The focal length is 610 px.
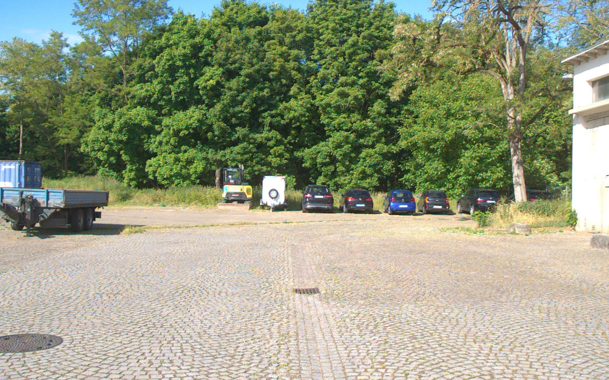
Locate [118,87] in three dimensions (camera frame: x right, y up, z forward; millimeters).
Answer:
(-15508, 8138, 50362)

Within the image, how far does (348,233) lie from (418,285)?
12.1 metres

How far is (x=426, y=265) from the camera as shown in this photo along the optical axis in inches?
494

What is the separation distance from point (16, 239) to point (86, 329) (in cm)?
1308

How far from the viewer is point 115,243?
17.4 m

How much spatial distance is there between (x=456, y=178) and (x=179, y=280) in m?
39.4

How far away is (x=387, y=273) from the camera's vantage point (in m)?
11.6

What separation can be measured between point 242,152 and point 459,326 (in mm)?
41037

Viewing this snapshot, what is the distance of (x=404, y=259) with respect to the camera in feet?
45.0

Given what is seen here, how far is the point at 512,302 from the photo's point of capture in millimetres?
8509

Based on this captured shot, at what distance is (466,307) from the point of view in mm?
8158

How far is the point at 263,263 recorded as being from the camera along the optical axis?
1319 centimetres

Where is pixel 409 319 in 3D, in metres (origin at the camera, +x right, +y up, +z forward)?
(1.30, -1.52, 7.48)

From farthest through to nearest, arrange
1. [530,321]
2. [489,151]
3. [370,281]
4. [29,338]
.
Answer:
[489,151] → [370,281] → [530,321] → [29,338]

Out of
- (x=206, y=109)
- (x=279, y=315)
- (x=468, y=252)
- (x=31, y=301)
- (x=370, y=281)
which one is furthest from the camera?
(x=206, y=109)

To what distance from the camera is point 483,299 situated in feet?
28.5

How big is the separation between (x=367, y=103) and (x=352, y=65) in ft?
19.5

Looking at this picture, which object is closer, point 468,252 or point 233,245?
point 468,252

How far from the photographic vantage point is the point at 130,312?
7.56 m

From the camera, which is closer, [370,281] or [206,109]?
[370,281]

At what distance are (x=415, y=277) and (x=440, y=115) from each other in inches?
1457

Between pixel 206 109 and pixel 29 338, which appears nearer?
pixel 29 338

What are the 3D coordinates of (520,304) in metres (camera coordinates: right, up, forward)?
(2.90, -1.47, 8.21)
